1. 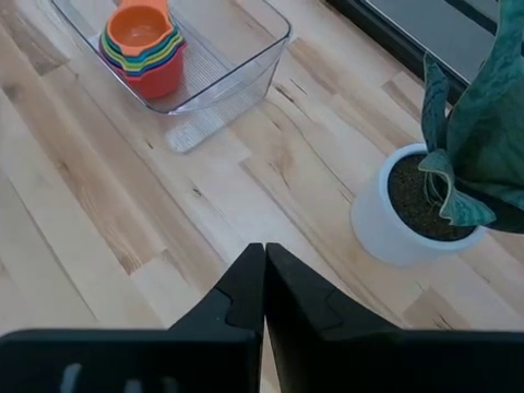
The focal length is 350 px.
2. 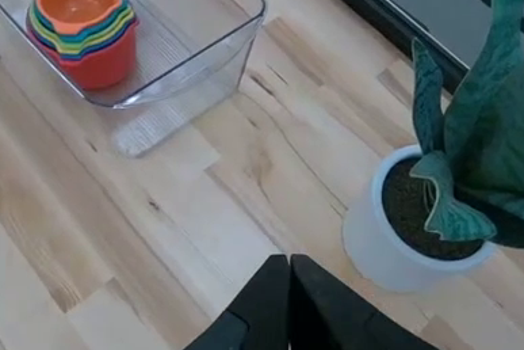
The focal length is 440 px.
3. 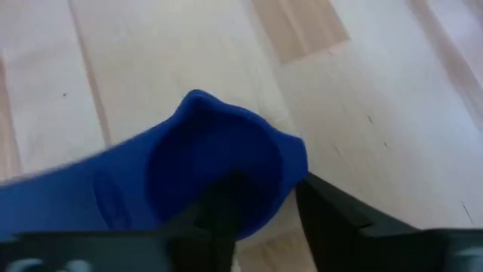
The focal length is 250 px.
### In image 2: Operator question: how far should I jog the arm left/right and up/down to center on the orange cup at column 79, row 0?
15.1cm left, 8.3cm up.

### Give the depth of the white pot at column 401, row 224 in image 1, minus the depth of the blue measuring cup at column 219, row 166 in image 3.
18.5cm.

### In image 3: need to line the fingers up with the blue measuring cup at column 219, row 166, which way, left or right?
Left.

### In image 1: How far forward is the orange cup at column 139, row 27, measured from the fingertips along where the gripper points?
About 30.0cm.

